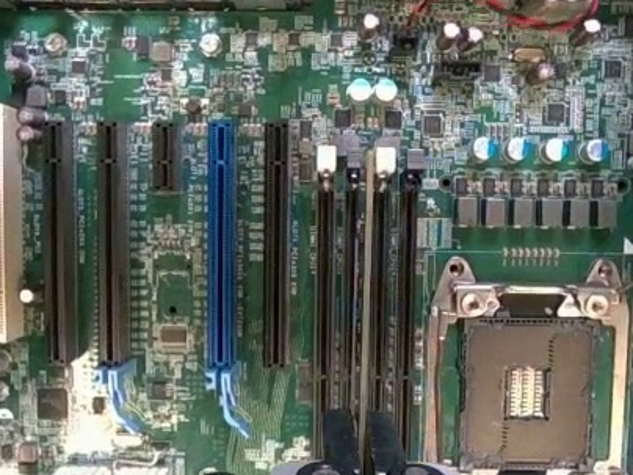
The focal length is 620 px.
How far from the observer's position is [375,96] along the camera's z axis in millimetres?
228

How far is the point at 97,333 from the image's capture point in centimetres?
23.2

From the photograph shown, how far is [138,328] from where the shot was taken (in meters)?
0.237

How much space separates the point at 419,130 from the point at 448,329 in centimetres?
7.6

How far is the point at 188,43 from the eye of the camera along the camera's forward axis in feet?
0.765

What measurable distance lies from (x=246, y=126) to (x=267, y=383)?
3.88 inches

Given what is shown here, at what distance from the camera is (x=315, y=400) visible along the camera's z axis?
23.5cm

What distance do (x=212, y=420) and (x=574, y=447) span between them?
14.1cm

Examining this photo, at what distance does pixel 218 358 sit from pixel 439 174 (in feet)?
0.353

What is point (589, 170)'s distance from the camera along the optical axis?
234 mm

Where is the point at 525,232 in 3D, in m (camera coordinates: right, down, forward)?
(0.079, -0.002, 0.235)

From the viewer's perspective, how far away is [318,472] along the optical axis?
0.112 m

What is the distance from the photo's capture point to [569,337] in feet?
0.770

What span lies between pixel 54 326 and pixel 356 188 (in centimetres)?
12.3

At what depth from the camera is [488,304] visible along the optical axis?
23.3 centimetres

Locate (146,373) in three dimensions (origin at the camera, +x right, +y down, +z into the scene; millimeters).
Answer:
(-66, 53, 237)

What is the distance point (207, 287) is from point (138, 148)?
2.34 inches

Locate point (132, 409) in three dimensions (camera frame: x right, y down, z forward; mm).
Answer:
(-72, 67, 238)
